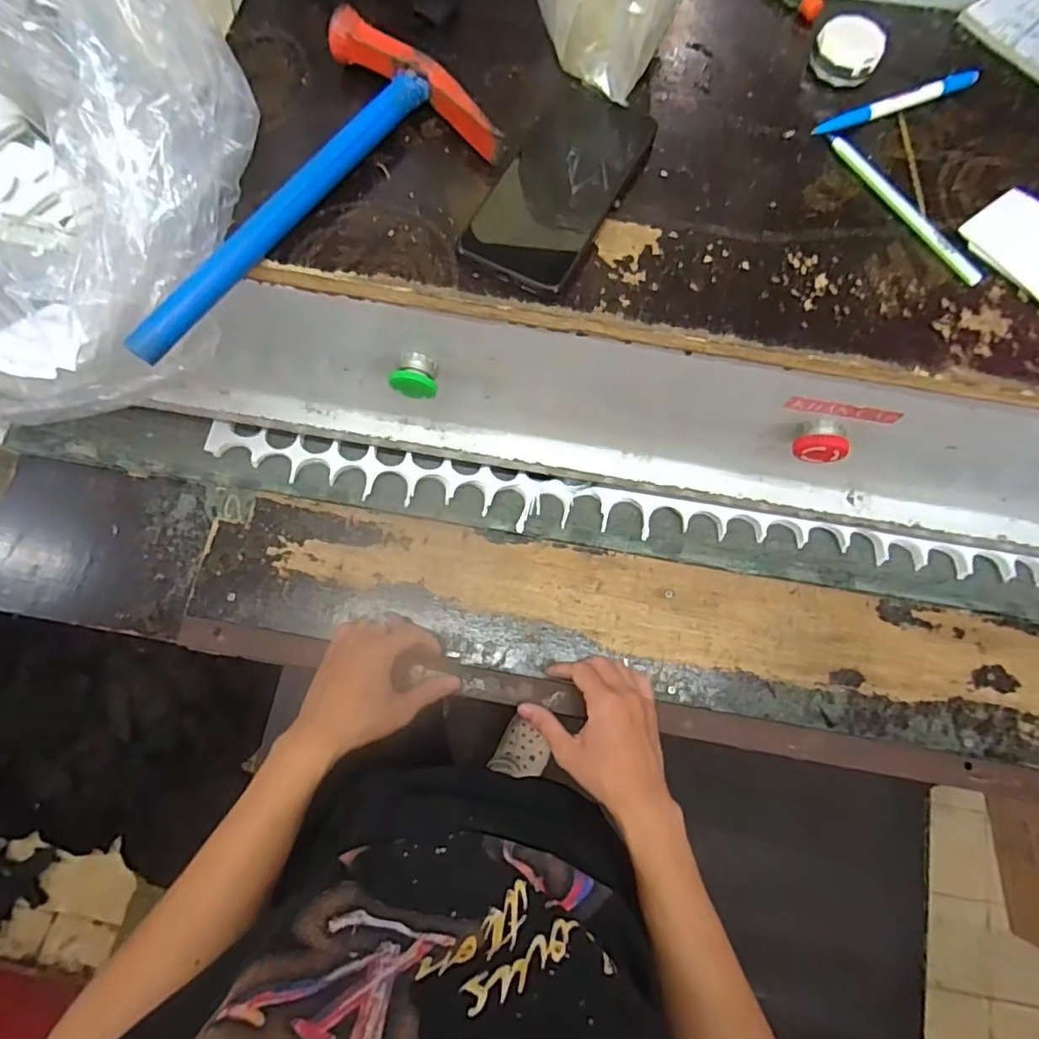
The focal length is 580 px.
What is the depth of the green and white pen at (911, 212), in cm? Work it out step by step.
Edge pixels: (829, 135), (978, 283)
Real span across the view ≈ 14.2 cm
Apparent span = √((978 − 829)² + (283 − 135)²) = 210 px
Distance = focal length × real span ÷ apparent span = 580 × 14.2 ÷ 210 = 39.2 cm
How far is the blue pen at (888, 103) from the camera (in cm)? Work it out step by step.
Edge pixels: (811, 133), (980, 75)
Real span across the view ≈ 12.9 cm
Apparent span = √((980 − 811)² + (133 − 75)²) = 179 px
Distance = focal length × real span ÷ apparent span = 580 × 12.9 ÷ 179 = 41.8 cm
